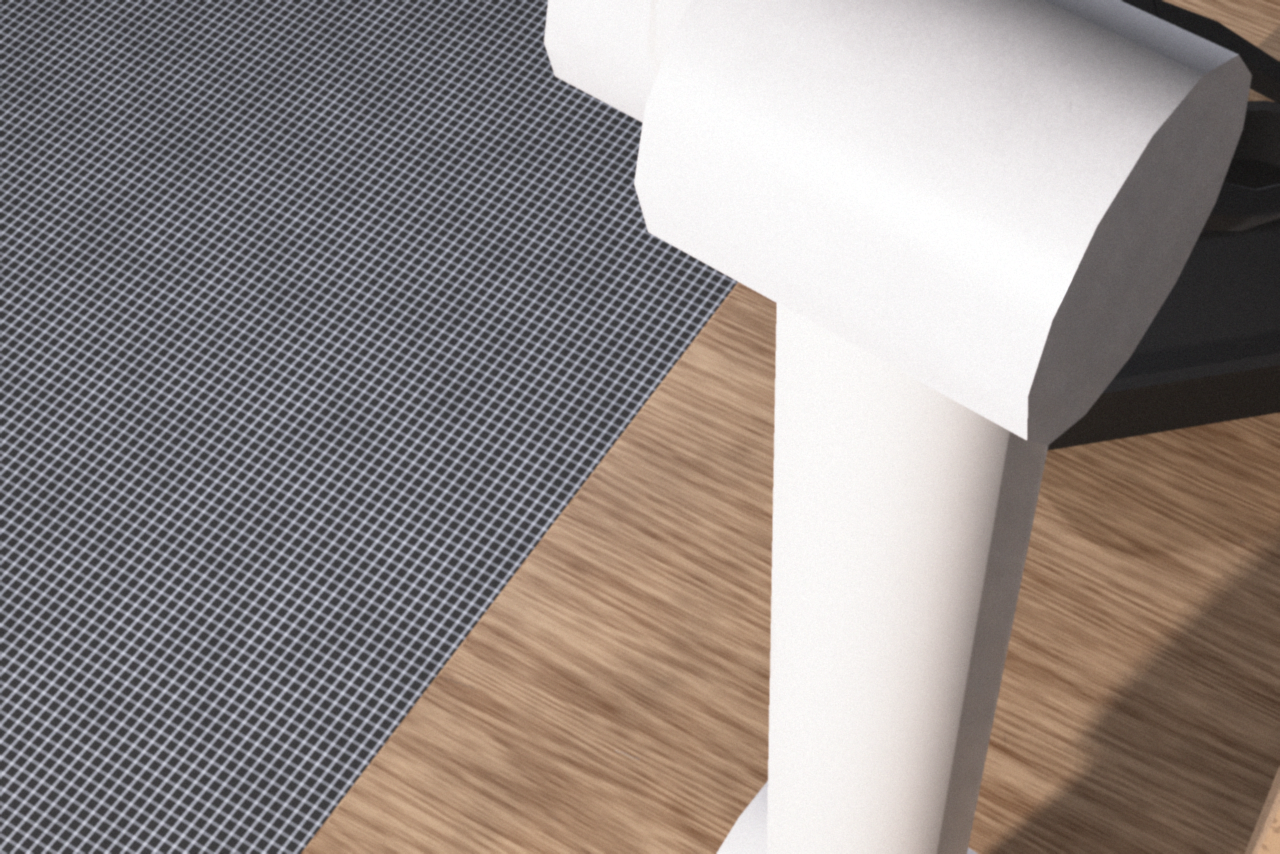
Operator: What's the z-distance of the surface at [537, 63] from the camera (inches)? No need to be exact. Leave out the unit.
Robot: 100
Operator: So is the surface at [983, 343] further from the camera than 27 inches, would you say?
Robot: No
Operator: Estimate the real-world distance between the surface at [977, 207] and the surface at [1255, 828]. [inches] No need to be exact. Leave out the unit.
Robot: 24
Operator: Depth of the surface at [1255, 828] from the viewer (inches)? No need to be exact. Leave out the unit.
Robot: 36
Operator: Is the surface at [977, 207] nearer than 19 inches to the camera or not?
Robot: Yes
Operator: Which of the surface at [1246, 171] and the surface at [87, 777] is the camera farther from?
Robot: surface at [87, 777]
